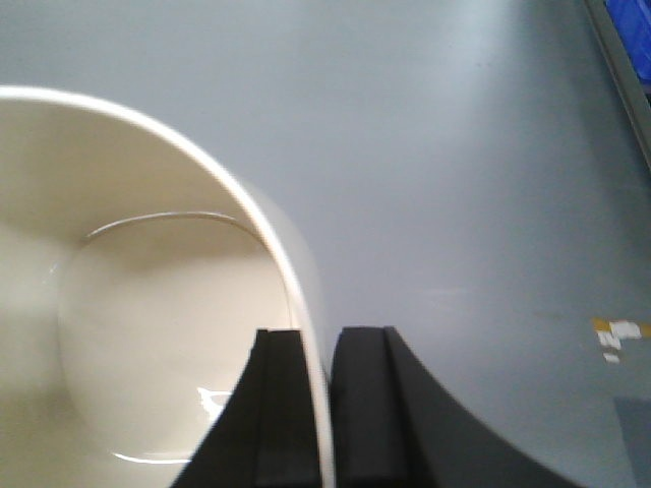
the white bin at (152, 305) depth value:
16.9 cm
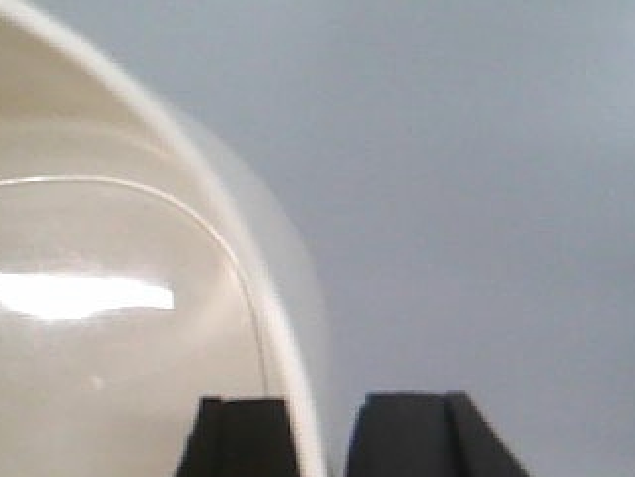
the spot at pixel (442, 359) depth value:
121.1 cm
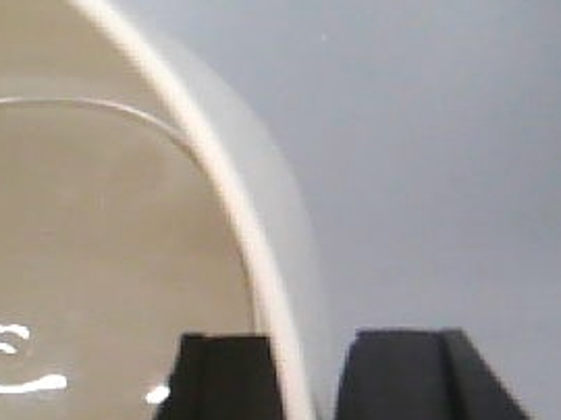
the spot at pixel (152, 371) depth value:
18.3 cm
